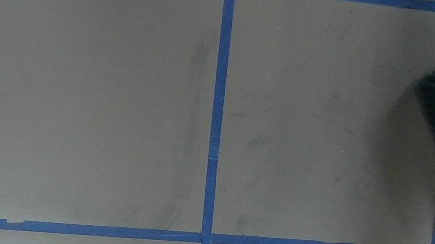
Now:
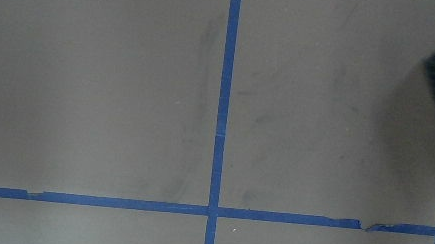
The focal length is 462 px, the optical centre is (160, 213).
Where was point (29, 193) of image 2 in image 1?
[9, 223]
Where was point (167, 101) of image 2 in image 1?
[157, 123]
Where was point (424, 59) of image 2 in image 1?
[417, 80]
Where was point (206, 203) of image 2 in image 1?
[199, 230]
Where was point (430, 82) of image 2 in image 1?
[423, 103]
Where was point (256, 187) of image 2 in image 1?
[250, 212]
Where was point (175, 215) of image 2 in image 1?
[166, 243]
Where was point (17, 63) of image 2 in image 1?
out of view
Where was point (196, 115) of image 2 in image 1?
[187, 138]
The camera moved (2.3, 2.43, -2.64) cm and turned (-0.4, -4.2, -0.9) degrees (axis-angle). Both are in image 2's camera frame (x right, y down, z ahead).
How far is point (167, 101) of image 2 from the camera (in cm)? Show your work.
Same point in image 1: (157, 123)
Lens distortion: small
With the camera's turn undone = (157, 123) rotated by (0.4, 4.2, 0.9) degrees = (192, 120)
Shift in x = 192 - 167 = 25 px
Pixels from centre = 192 - 160 = 32 px
Depth = (focal length * move right - pixels from centre * move ahead) / shift = (462 * 2.3 - 32 * (-2.64)) / 25 = (1062.6 - (-84.48)) / 25 = 1147.08 / 25 = 45.9 cm
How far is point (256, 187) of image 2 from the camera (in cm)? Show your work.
Same point in image 1: (250, 212)
Lens distortion: small
With the camera's turn undone = (250, 212) rotated by (0.4, 4.2, 0.9) degrees = (286, 210)
Shift in x = 286 - 256 = 30 px
Pixels from centre = 286 - 160 = 126 px
Depth = (focal length * move right - pixels from centre * move ahead) / shift = (462 * 2.3 - 126 * (-2.64)) / 30 = (1062.6 - (-332.64)) / 30 = 1395.24 / 30 = 46.5 cm
